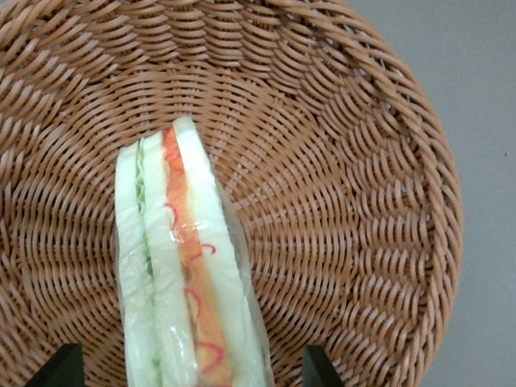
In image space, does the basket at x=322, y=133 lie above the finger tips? yes
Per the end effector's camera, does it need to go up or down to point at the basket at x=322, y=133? up
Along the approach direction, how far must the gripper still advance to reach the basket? roughly 7.8 cm
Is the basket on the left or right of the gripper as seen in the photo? right
